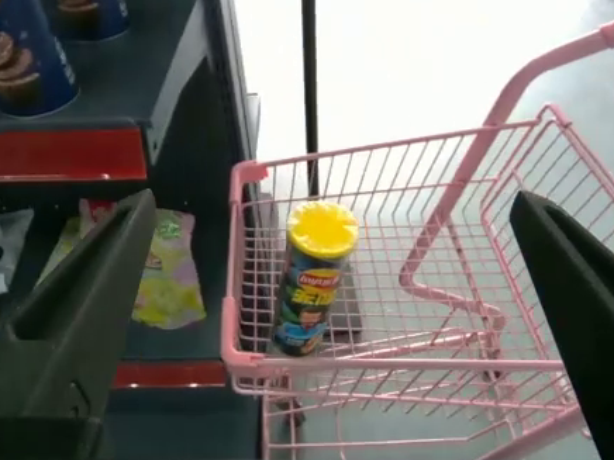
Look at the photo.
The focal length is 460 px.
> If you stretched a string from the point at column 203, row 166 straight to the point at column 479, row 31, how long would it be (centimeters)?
240 cm.
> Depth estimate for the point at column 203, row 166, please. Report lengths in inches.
31 in.
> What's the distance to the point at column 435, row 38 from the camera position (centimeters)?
257 cm.
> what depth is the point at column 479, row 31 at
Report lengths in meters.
2.63 m.
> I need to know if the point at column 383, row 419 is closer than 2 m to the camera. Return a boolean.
True
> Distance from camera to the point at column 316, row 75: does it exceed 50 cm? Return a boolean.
True
